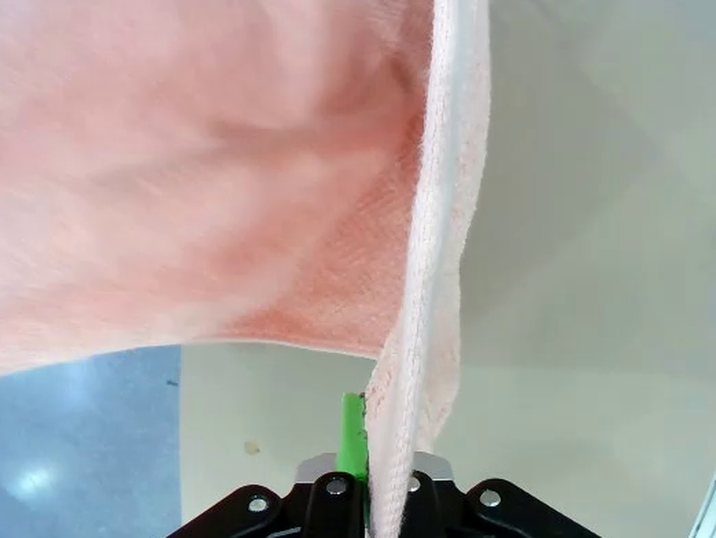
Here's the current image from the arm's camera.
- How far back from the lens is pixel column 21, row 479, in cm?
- around 204.2 cm
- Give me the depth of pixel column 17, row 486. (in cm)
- around 206.4 cm
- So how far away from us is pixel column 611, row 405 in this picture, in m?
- around 0.412 m
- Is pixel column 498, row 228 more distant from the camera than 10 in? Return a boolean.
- true
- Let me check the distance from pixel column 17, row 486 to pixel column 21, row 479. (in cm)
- around 9.2 cm
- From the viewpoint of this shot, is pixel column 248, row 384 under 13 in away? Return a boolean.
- false
